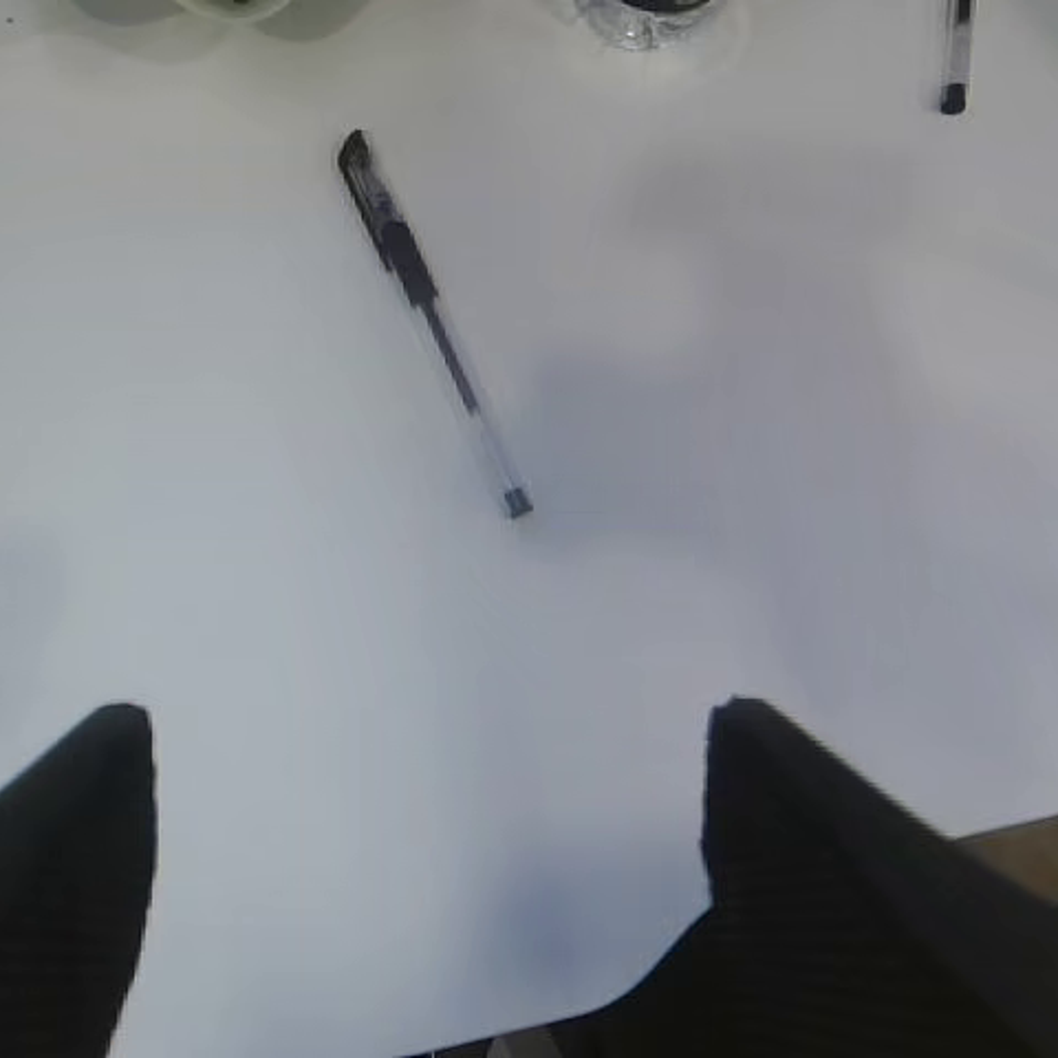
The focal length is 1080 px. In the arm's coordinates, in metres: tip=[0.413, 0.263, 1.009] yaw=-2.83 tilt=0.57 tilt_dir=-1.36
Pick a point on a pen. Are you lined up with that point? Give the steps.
Pen: pixel (389, 230)
Where the gripper would land: (373, 736)
Gap right in the picture ≈ 0.002 m
Gap up in the picture ≈ 0.175 m
Picture right, in the arm's axes = (cos(yaw), sin(yaw)) = (cos(-2.83), sin(-2.83)) = (-0.952, -0.307)
Picture up, in the arm's axes = (-sin(yaw), cos(yaw)) = (0.307, -0.952)
Move = gap right × picture right + gap up × picture up = 0.002 × (-0.952, -0.307) + 0.175 × (0.307, -0.952) = (0.052, -0.167) m
New position = tip + move = (0.413, 0.263) + (0.052, -0.167) = (0.465, 0.096) m
Length of the move = √(0.052² + (-0.167)²) = 0.175 m
Lined up (within 0.02 m)? 0.175 ≥ 0.02, so no
